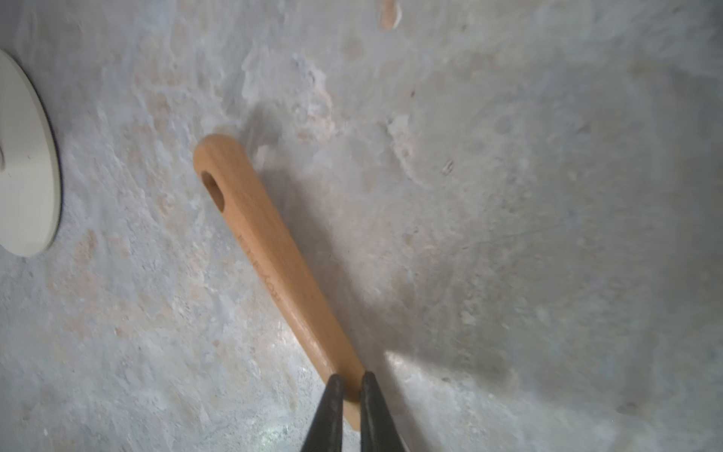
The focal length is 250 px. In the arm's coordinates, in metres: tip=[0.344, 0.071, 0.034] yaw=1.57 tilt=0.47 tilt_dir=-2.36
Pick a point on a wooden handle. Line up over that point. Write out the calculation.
Wooden handle: at (224, 170)
Spot straight below the gripper: (351, 384)
Offset right in the image: about -0.048 m
Offset up in the image: about 0.074 m
Image right, in the arm's axes = (cos(yaw), sin(yaw)) = (cos(1.57), sin(1.57)) = (0.001, 1.000)
Image up, in the arm's axes = (-sin(yaw), cos(yaw)) = (-1.000, 0.001)
Move = offset right * image right + offset up * image up = -0.048 * (0.001, 1.000) + 0.074 * (-1.000, 0.001) = (-0.074, -0.048) m
New position = tip + move = (0.344, 0.071) + (-0.074, -0.048) = (0.270, 0.023) m
Distance to move = sqrt((-0.074)^2 + (-0.048)^2) = 0.088 m
Lined up already (within 0.02 m)? 0.088 >= 0.02, so no
